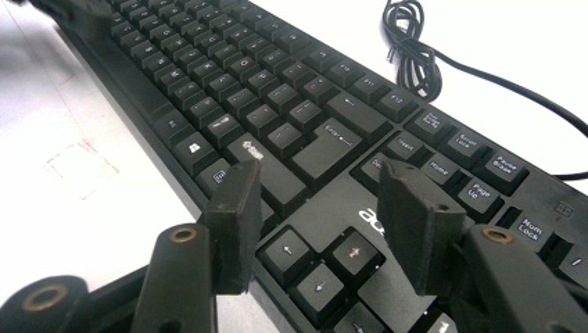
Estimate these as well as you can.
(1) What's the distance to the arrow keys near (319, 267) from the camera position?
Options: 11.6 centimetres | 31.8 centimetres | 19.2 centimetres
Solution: 11.6 centimetres
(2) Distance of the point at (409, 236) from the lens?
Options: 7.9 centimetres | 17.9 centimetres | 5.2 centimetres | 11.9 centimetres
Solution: 7.9 centimetres
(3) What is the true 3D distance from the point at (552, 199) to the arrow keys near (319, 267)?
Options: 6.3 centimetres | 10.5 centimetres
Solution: 10.5 centimetres
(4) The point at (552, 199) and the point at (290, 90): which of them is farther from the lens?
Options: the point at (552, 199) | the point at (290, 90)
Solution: the point at (290, 90)
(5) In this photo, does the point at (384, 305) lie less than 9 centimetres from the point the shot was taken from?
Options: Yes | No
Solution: No
